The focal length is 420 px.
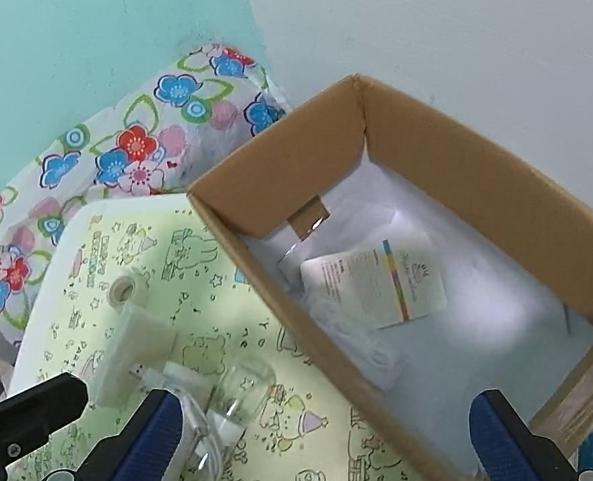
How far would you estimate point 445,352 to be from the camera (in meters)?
0.30

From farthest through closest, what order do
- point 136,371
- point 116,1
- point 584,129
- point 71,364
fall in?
point 116,1, point 71,364, point 136,371, point 584,129

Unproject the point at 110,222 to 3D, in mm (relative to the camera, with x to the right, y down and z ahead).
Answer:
(-236, -27, 490)

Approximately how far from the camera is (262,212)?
0.28 m

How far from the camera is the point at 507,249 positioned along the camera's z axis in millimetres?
231

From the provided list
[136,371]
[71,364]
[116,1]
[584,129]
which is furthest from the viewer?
[116,1]

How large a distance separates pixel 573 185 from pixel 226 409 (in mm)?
358

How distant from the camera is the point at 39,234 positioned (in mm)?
556

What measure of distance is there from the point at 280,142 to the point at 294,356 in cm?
17.7

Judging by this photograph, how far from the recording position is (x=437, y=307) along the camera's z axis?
314 millimetres

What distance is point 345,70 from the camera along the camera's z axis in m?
0.46

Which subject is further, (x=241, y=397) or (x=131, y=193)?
(x=131, y=193)

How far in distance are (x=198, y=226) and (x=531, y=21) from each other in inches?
14.69

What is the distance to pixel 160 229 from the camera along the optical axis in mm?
458

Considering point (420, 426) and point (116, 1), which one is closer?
point (420, 426)

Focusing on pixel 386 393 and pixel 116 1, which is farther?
pixel 116 1

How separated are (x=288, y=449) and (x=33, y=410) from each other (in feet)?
0.70

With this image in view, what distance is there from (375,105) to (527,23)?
13.8 cm

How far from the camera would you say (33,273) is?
54.0cm

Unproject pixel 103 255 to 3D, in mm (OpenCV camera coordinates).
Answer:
(-232, 15, 462)

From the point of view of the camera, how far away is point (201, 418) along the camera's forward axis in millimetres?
277

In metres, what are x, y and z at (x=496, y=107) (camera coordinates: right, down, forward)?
(0.173, -0.121, 0.323)

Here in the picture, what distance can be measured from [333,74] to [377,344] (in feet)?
1.10
